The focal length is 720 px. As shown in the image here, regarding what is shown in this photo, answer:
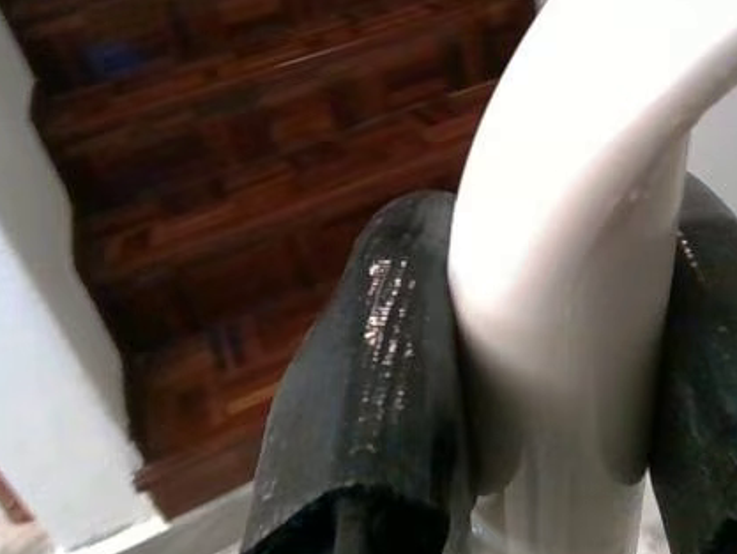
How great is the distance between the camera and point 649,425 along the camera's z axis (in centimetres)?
7.0

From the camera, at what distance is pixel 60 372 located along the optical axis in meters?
0.897

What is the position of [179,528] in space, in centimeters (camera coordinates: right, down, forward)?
(-25.2, 33.6, 102.8)

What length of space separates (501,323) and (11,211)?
3.068 feet

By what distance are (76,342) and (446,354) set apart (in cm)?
93.6

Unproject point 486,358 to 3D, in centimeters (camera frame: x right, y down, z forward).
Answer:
(1.1, 0.7, 6.5)

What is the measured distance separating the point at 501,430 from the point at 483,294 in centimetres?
1.5

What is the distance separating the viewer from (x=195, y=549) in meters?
1.055

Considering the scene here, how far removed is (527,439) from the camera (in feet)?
0.225

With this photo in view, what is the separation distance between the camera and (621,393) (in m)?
0.065

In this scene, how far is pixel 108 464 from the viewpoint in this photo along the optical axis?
37.98 inches

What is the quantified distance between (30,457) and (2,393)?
0.094 meters

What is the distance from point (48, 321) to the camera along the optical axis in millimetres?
874

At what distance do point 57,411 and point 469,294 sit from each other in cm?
94.6

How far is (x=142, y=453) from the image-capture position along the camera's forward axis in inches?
39.37

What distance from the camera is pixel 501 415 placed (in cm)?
6.8

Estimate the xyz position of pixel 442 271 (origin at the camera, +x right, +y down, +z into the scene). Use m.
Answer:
(0.007, -0.001, 0.070)
